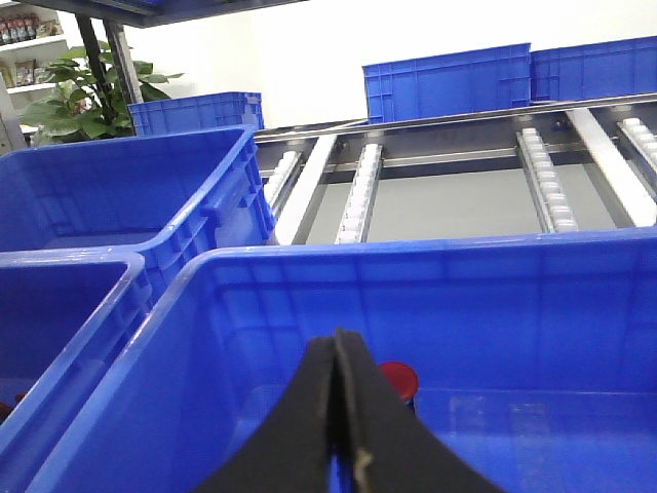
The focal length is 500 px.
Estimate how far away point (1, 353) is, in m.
0.531
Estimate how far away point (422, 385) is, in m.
0.449
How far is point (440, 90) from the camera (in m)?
1.173
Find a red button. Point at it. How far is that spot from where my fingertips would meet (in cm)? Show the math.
Where the fingertips would meet: pixel (335, 372), depth ≈ 11.7 cm
Red button: pixel (402, 377), depth ≈ 37.8 cm
Ahead = object depth - fingertip depth = 37.8 - 11.7 = 26.1 cm
Right of the fingertips ≈ 5.2 cm
Down from the fingertips ≈ 7.4 cm
Distance = √(ahead² + right² + down²) = √(26.1² + 5.2² + 7.4²) = 27.6 cm
